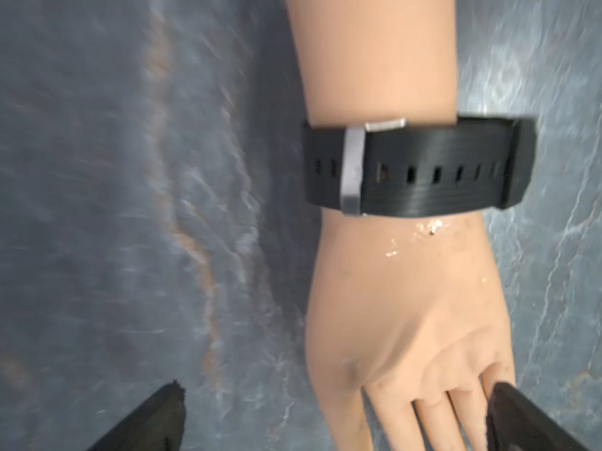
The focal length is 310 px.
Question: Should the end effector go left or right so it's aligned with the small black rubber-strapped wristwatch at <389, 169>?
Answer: right

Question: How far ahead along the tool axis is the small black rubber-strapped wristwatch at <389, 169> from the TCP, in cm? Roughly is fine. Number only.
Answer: 2

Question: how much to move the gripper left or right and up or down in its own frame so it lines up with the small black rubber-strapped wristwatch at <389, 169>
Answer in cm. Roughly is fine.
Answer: right: 2; up: 6

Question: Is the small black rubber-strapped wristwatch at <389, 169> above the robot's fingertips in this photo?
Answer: yes

